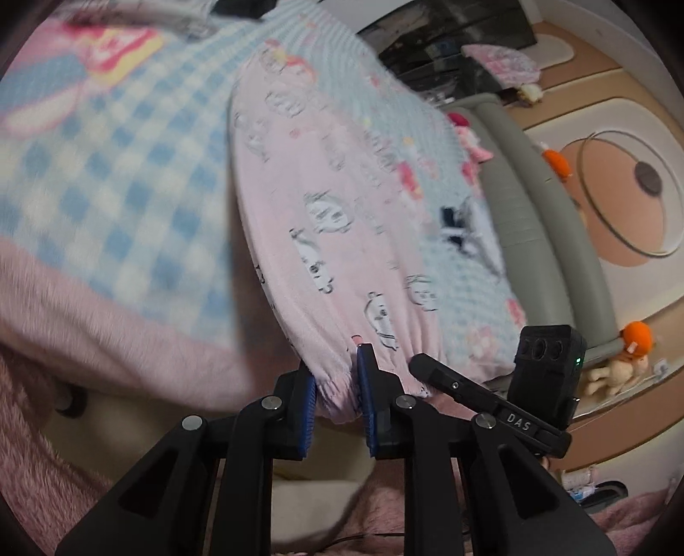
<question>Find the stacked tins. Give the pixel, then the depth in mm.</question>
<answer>This photo doesn't show any stacked tins.</answer>
<question>Need to know if point column 508, row 138 is further from the camera than point column 124, row 208.</question>
<answer>yes</answer>
<question>Work out how far the grey padded rail at column 543, row 240 is from the camera's viewpoint. Reply in plain English.</question>
<answer>About 819 mm.</answer>
<question>Looking at this photo, is point column 328, row 181 or point column 257, row 282 farther from where the picture was taken? Reply in plain English.</question>
<answer>Probably point column 328, row 181.</answer>
